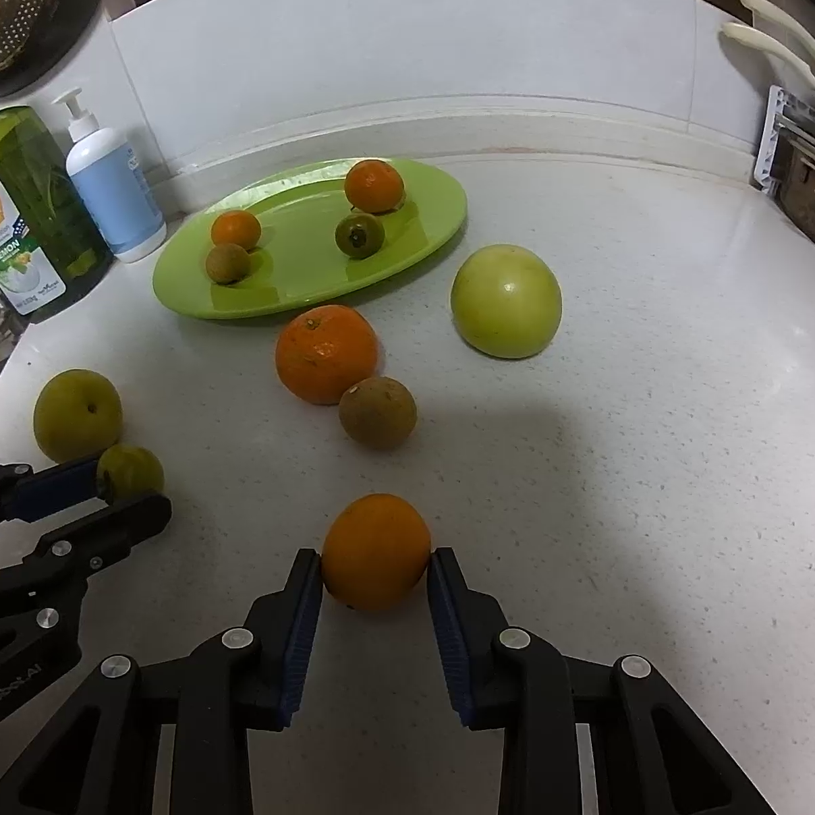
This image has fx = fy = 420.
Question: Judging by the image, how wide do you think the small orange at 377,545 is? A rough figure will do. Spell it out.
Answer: three centimetres

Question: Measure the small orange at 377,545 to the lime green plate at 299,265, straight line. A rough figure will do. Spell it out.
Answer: nineteen centimetres

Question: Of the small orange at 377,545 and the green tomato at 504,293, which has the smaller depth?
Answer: the small orange

